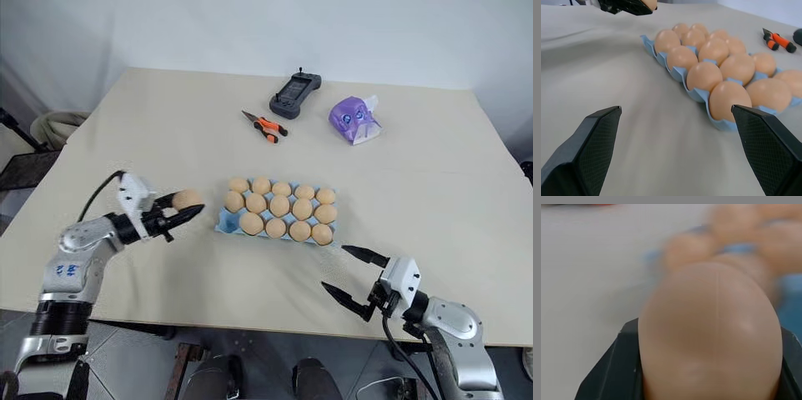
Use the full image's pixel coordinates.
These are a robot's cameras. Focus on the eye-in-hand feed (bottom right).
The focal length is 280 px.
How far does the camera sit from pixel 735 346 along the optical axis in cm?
6.1

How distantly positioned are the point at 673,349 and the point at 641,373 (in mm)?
10

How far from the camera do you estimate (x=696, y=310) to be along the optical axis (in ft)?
0.201

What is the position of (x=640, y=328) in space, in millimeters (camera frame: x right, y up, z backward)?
(-8, -6, -69)

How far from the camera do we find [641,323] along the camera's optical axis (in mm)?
70

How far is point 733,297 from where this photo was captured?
6.3 centimetres

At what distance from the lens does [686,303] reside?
6.3 centimetres

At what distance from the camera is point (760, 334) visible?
6.2 centimetres

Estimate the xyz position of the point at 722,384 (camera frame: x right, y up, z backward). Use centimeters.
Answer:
(1.1, -1.8, -6.1)

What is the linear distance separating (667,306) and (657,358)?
0.039 feet

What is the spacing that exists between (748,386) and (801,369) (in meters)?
0.013

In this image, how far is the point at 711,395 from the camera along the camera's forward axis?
61 mm

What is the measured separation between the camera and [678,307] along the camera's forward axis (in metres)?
0.063

